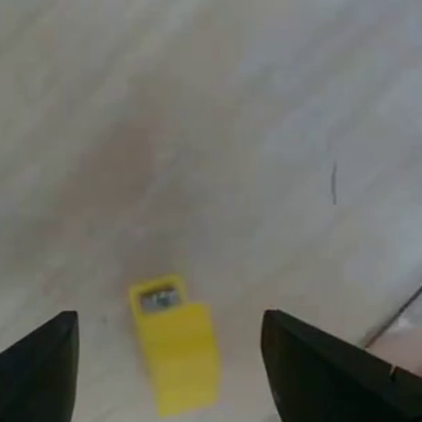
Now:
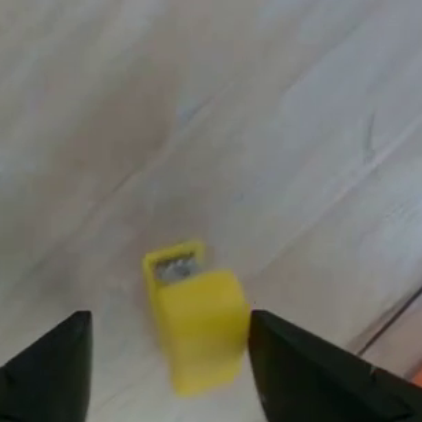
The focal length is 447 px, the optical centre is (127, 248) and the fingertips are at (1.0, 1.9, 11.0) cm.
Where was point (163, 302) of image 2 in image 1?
[148, 329]
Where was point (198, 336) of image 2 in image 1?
[180, 360]
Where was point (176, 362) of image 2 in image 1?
[160, 383]
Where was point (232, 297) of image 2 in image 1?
[209, 327]
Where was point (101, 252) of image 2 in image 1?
[90, 284]
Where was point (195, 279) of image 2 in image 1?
[175, 310]
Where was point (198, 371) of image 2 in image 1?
[181, 393]
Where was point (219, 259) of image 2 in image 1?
[197, 292]
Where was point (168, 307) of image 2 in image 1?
[152, 334]
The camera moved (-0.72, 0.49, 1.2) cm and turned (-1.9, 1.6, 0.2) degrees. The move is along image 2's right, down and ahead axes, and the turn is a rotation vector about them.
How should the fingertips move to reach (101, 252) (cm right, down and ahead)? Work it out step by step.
In image 1: (90, 284)
Lens distortion: small
With the camera's turn undone = (90, 284) rotated by (1.9, -1.6, -0.2) degrees = (78, 269)
Shift in x = 78 − 101 = -23 px
Pixels from centre = 78 − 127 = -49 px
Depth = (focal length × move right − pixels from centre × move ahead) / shift = (447 × (-0.72) − (-49) × 1.2) / (-23) = (-321.84 − (-58.8)) / (-23) = -263.04 / (-23) = 11.4 cm
Right of the camera = (x − centre x) × depth / focal length = (101 − 127) × 11.4 / 447 = -0.7 cm
Down from the camera = (y − centre y) × depth / focal length = (252 − 248) × 11.4 / 447 = 0.1 cm
Offset = (right, down, depth) − fingertips = (-0.7, 0.1, 11.4) − (1.0, 1.9, 11.0) = (-1.7, -1.8, 0.4) cm
If I closed now, would that point be between the fingertips? maybe
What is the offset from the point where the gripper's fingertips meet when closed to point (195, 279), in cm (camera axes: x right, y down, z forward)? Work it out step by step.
In image 1: (175, 310)
Lens distortion: small
With the camera's turn undone = (175, 310) rotated by (1.9, -1.6, -0.2) degrees = (162, 295)
Shift in x = 162 − 195 = -33 px
Pixels from centre = 162 − 127 = 35 px
Depth = (focal length × move right − pixels from centre × move ahead) / shift = (447 × (-0.72) − 35 × 1.2) / (-33) = (-321.84 − 42) / (-33) = -363.84 / (-33) = 11.0 cm
Right of the camera = (x − centre x) × depth / focal length = (195 − 127) × 11.0 / 447 = 1.7 cm
Down from the camera = (y − centre y) × depth / focal length = (279 − 248) × 11.0 / 447 = 0.8 cm
Offset = (right, down, depth) − fingertips = (1.7, 0.8, 11.0) − (1.0, 1.9, 11.0) = (0.7, -1.1, 0.0) cm
If I closed now, would that point be between the fingertips? maybe
